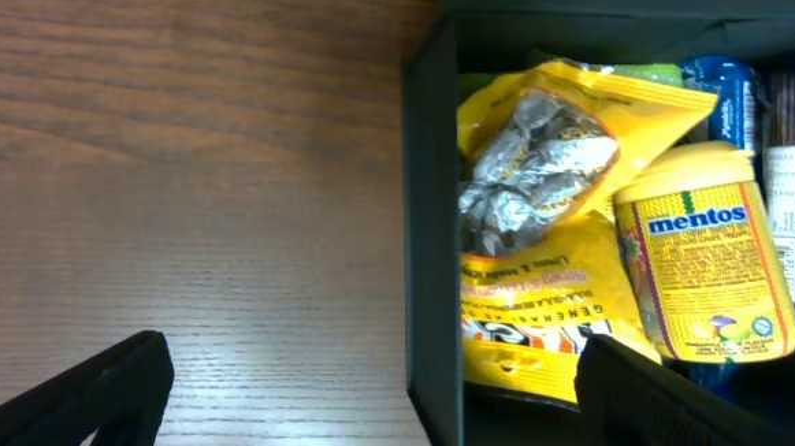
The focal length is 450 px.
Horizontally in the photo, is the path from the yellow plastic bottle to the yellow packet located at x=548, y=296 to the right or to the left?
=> Left
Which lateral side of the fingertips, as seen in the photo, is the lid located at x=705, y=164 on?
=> Right
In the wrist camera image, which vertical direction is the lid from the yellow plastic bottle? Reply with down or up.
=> Up
